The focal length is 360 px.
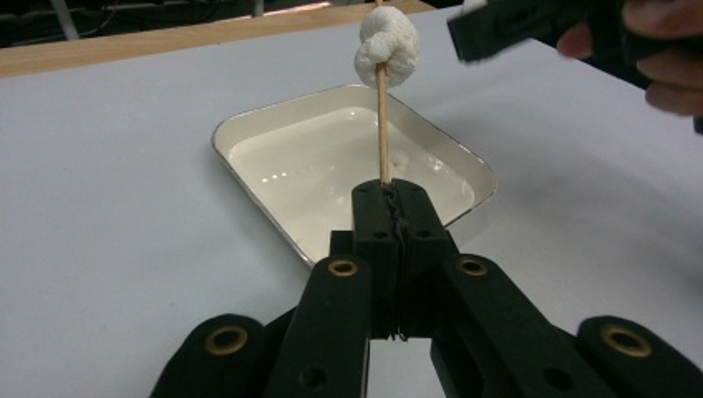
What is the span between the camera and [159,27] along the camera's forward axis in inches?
64.60

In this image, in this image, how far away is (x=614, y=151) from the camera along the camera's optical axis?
32.4 centimetres

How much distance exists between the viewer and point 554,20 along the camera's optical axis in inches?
6.33

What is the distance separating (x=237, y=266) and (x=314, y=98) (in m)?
0.151

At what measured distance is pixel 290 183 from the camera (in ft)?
0.768

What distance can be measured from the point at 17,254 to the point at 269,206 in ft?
0.407

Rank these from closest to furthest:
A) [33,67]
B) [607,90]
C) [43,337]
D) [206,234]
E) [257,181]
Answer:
[43,337]
[206,234]
[257,181]
[33,67]
[607,90]

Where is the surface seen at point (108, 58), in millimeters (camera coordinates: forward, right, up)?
(347, -237, 137)

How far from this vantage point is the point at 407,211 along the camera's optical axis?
86 millimetres

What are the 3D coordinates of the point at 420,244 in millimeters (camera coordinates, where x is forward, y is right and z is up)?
(75, 14, -9)

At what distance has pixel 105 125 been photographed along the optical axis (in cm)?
25.1

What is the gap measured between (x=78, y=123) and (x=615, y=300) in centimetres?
36.4

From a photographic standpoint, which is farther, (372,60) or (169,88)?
(169,88)

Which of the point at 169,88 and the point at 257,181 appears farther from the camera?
the point at 169,88

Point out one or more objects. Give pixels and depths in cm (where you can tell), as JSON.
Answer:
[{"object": "white marshmallow", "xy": [385, 50], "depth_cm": 15.7}, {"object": "thin wooden skewer", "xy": [382, 125]}]

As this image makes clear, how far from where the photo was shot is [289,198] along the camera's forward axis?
0.226 m

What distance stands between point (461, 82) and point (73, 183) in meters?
0.342

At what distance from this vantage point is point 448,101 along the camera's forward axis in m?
0.341
